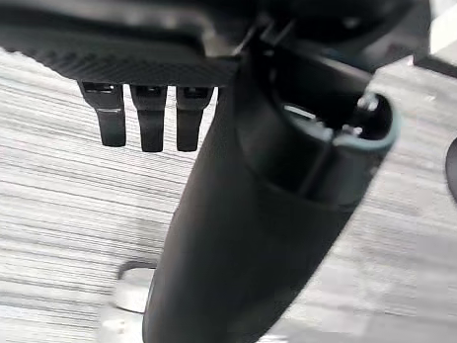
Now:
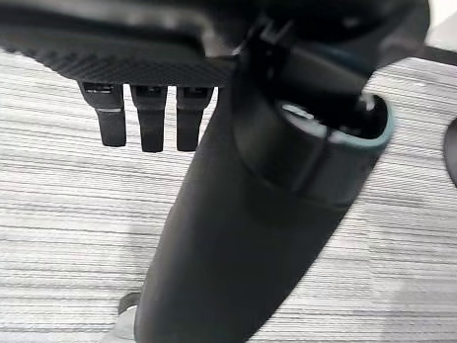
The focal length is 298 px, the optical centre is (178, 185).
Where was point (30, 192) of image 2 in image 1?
[43, 155]
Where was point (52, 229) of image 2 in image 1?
[62, 193]
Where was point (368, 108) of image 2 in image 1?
on the gripper
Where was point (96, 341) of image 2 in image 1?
[94, 301]
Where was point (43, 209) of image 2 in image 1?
[56, 172]
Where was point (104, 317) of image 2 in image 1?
[103, 280]
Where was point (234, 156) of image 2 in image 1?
on the gripper
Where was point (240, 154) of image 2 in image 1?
on the gripper
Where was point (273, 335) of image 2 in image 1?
hidden
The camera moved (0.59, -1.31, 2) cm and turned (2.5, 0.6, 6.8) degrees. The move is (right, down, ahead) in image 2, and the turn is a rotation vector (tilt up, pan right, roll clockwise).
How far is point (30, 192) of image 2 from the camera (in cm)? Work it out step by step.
In image 1: (43, 155)
Lens distortion: small
With the camera's turn undone = (43, 155) rotated by (-2.5, -0.6, -6.8) degrees = (38, 184)
Disparity in x = 38 − 30 = 8 px, too small to triangulate
Estimated depth ≈ 49.7 cm
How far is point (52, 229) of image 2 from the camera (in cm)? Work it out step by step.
In image 1: (62, 193)
Lens distortion: small
With the camera's turn undone = (62, 193) rotated by (-2.5, -0.6, -6.8) degrees = (61, 220)
Disparity in x = 61 − 52 = 9 px, too small to triangulate
Estimated depth ≈ 49.0 cm
